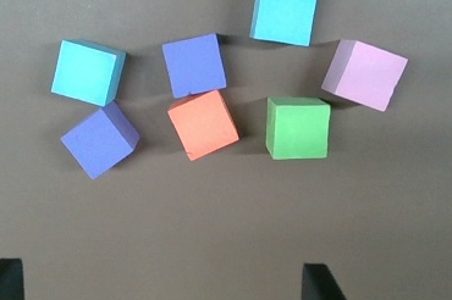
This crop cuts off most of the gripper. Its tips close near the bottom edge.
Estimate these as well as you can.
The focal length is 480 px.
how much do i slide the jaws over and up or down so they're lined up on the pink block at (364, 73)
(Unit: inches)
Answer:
It needs 7.6 in to the right and 2.7 in up.
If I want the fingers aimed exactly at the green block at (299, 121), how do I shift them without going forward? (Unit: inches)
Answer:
The offset is 5.0 in to the right and 0.7 in up.
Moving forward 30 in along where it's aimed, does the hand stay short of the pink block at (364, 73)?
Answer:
No
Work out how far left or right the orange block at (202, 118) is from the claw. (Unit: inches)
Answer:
0.8 in to the right or so.
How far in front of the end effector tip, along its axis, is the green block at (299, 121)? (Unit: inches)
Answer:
14.1 in or so.
